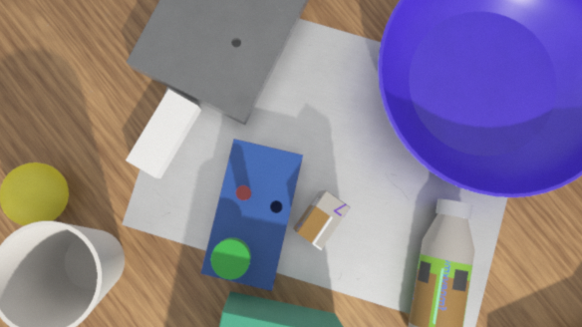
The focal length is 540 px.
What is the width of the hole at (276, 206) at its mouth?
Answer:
approximately 1.1 cm
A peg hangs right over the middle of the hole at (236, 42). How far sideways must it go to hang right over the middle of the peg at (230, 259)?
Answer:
approximately 19.3 cm
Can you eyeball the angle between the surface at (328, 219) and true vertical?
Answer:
approximately 90°
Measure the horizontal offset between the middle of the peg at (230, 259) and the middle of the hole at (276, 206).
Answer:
approximately 5.8 cm
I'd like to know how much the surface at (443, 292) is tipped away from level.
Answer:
approximately 12°
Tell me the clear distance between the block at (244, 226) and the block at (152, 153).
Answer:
approximately 4.4 cm
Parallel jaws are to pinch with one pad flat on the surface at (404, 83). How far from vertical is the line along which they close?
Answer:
approximately 34°
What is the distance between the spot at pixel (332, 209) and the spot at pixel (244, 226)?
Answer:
approximately 8.2 cm
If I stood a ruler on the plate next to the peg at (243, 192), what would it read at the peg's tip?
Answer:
approximately 2.9 cm
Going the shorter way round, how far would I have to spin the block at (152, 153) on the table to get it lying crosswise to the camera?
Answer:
approximately 60°
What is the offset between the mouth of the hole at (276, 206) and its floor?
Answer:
approximately 2.1 cm
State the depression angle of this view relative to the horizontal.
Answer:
approximately 85°
